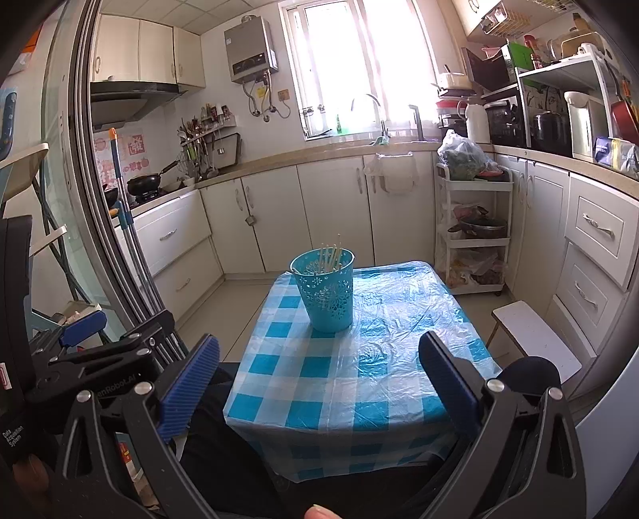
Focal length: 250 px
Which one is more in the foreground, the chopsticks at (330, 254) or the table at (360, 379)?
The table
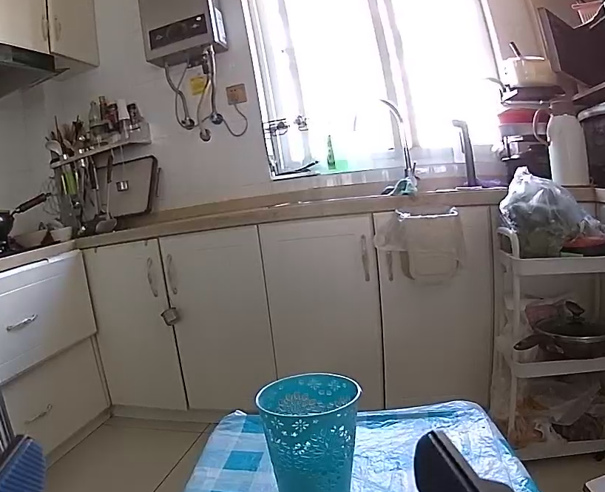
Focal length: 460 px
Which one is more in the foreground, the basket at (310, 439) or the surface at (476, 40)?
The basket at (310, 439)
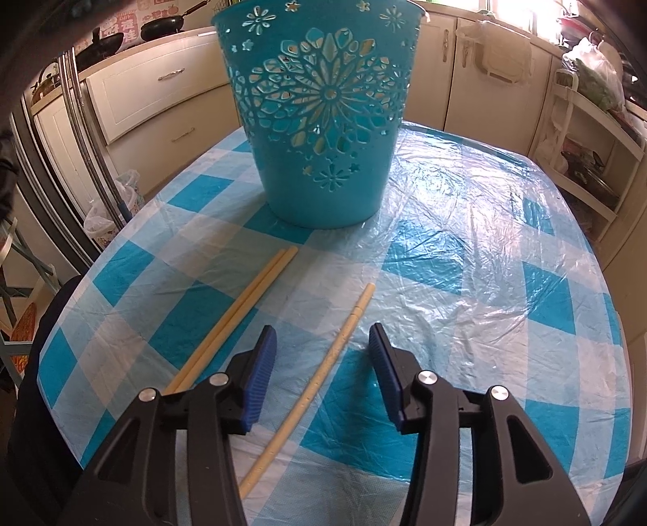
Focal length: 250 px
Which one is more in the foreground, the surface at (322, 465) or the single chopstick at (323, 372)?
The surface at (322, 465)
